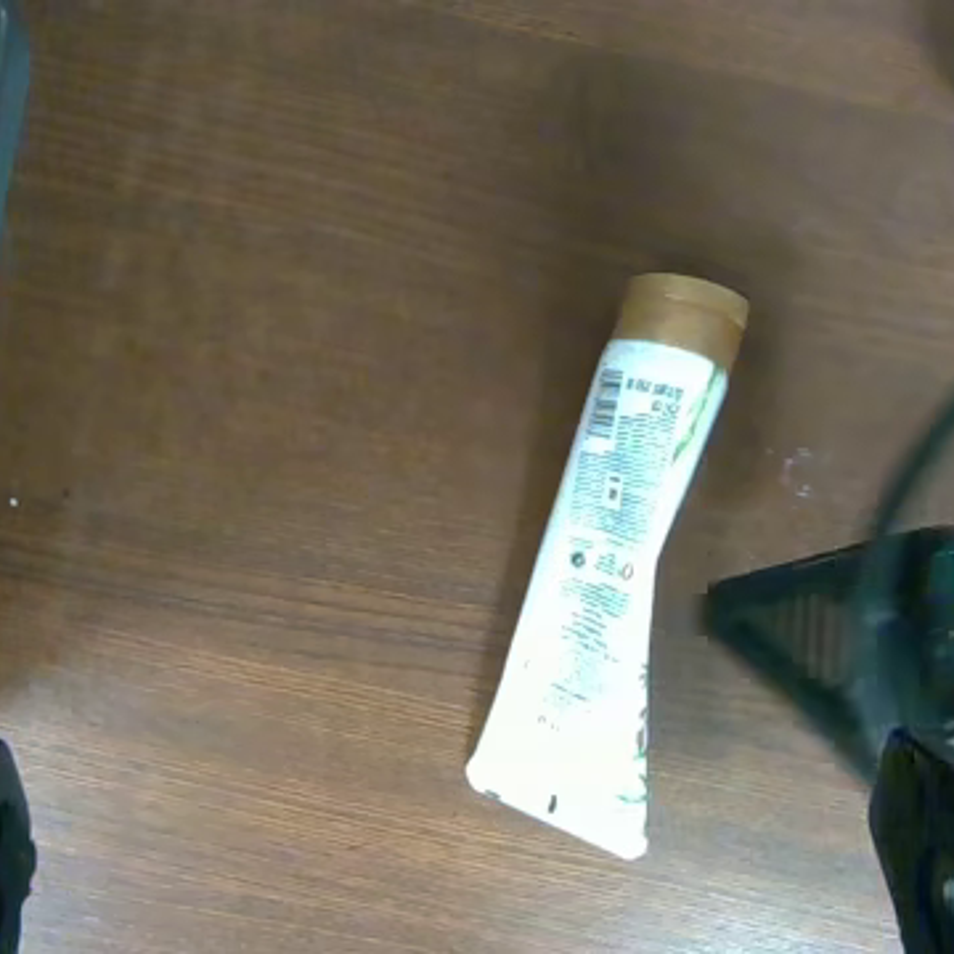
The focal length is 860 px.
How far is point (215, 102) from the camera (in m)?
0.356
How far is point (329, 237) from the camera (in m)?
0.356
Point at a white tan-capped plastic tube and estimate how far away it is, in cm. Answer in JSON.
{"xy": [563, 745], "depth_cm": 32.4}
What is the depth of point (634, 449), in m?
0.313
